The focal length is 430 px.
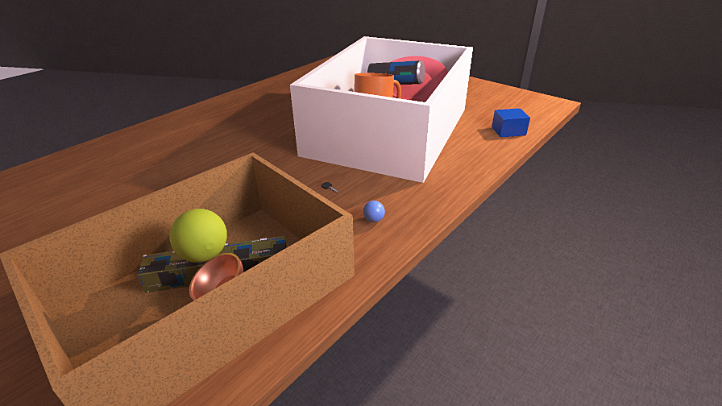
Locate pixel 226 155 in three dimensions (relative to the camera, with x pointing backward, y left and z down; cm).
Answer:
(-100.1, 31.4, -11.0)

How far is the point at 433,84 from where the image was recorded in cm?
105.9

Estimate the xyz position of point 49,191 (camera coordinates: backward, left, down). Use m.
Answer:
(-0.889, 0.643, -0.024)

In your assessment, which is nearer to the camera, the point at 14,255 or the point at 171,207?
the point at 14,255

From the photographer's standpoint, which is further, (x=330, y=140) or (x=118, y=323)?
(x=330, y=140)

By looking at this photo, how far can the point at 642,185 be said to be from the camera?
235.5 cm

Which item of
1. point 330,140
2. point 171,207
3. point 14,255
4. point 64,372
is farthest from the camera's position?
point 330,140

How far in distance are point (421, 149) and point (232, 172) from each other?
0.36m

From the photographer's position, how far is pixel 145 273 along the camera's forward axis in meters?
0.63

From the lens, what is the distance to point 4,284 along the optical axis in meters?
0.68

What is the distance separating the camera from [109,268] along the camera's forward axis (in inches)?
25.89

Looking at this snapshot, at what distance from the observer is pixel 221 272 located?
0.63m

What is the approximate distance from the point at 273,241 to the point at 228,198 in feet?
0.45

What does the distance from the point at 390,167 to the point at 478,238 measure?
123.2cm

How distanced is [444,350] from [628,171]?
170.8 centimetres

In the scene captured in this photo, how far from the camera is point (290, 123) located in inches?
44.79

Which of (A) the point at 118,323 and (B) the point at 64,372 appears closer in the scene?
(B) the point at 64,372

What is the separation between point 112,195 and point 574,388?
56.97 inches

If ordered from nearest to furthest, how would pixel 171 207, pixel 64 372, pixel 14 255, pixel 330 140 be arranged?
1. pixel 64 372
2. pixel 14 255
3. pixel 171 207
4. pixel 330 140

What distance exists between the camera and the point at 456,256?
6.283 ft

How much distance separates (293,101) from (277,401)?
975 mm

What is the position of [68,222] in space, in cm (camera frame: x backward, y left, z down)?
(-80.2, 54.4, 3.7)

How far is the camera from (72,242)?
23.78 inches
